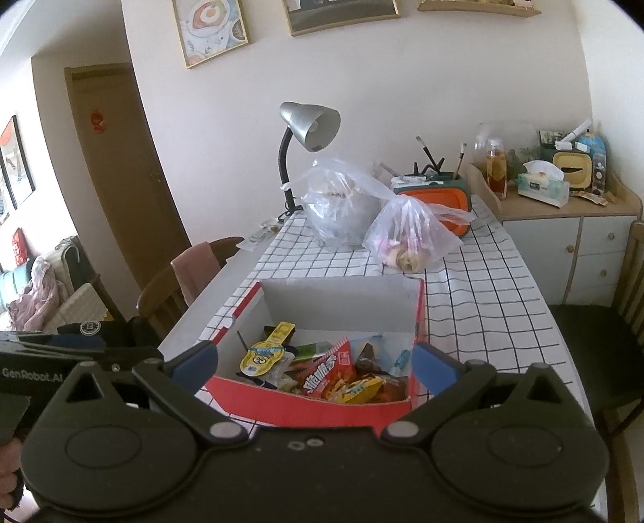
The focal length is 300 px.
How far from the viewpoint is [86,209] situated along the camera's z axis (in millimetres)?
1601

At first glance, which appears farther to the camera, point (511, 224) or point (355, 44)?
point (355, 44)

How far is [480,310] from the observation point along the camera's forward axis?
46.0cm

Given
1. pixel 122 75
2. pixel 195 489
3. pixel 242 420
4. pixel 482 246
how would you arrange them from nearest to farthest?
1. pixel 195 489
2. pixel 242 420
3. pixel 482 246
4. pixel 122 75

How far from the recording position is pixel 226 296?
701mm

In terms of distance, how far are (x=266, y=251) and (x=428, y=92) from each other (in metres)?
0.747

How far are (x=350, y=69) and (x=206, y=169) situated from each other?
2.265 ft

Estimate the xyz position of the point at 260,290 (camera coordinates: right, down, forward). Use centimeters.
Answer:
(-9.6, 2.8, 50.7)

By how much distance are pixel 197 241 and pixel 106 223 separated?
1076 mm

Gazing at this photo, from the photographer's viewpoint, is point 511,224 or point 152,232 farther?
point 152,232

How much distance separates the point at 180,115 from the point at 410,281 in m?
1.134

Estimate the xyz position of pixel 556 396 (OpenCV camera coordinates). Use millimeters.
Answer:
(67, 34, 59)

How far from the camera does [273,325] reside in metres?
0.547

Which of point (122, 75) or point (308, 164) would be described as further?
point (122, 75)

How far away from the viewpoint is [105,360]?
0.407 feet

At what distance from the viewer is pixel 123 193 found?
1.917 m

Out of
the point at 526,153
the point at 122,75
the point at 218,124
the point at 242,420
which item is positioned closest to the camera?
the point at 242,420

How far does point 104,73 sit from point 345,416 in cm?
283.3

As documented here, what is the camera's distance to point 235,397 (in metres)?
0.347

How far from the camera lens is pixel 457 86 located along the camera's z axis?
0.778 metres

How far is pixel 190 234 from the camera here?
1332 mm

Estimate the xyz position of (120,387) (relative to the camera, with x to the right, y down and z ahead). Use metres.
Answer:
(-0.057, 0.033, 0.070)

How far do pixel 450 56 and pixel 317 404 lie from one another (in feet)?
3.464
